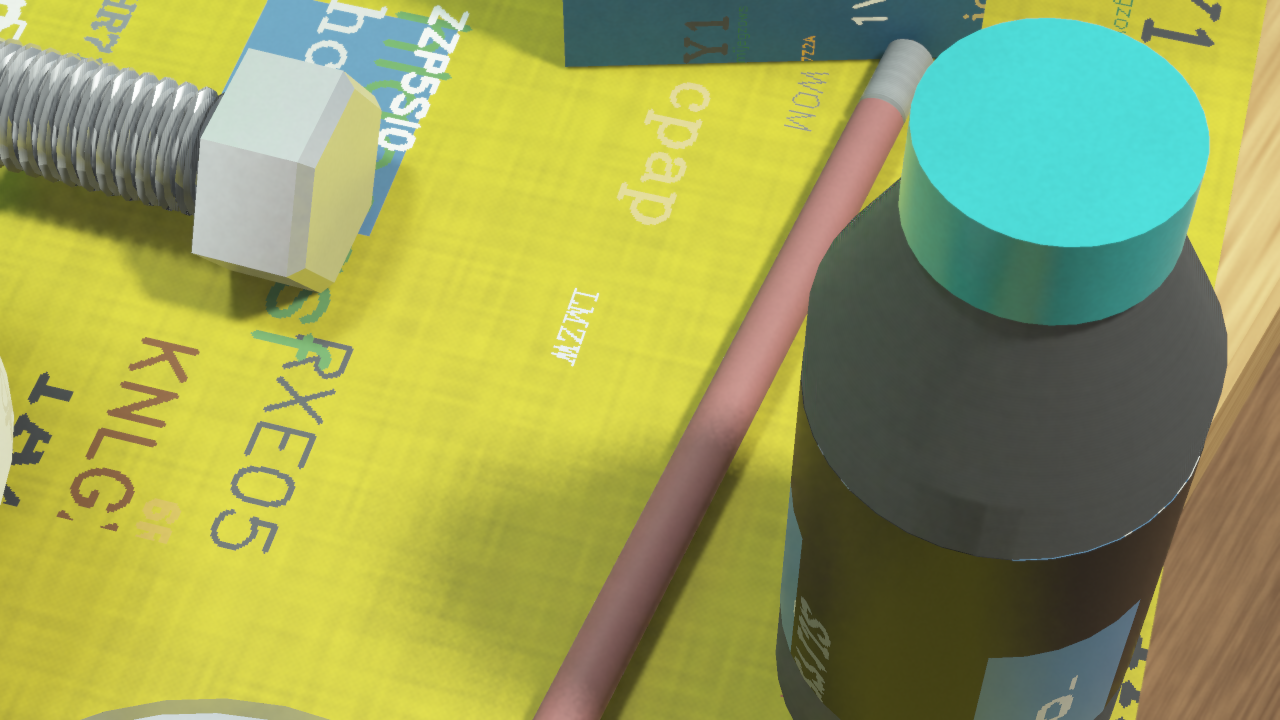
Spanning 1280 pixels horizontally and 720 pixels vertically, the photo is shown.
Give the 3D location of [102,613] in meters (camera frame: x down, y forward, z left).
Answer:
(0.035, 0.345, 0.075)

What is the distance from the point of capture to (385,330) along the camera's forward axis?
37.3 cm

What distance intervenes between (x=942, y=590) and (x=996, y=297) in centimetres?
4.5

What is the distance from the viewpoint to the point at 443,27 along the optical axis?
408 mm

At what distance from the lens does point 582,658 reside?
33.3cm

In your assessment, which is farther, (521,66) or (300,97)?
(521,66)

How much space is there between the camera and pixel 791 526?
1.008ft

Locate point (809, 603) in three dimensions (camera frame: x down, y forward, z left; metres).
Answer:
(0.030, 0.308, -0.021)

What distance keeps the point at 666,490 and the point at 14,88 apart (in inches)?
4.55

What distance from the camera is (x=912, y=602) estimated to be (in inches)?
11.27

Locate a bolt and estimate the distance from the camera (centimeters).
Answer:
(206, 151), 35.5 centimeters

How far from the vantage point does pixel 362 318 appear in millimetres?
374

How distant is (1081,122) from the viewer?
250 mm

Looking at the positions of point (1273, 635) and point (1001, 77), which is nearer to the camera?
point (1001, 77)

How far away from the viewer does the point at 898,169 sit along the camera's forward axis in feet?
1.283

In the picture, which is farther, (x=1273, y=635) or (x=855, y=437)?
(x=1273, y=635)

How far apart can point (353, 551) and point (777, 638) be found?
0.202 feet

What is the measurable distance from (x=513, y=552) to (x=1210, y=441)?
0.109m
